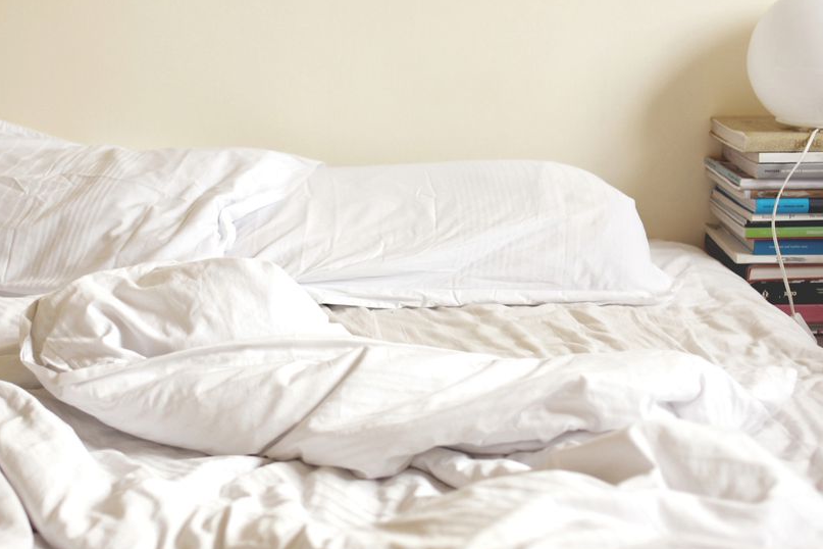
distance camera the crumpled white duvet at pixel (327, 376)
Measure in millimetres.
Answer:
~1717 mm
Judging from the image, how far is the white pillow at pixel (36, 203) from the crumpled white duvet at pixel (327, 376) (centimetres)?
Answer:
~69.2 cm
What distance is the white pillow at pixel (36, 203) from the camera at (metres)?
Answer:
~2.255 m
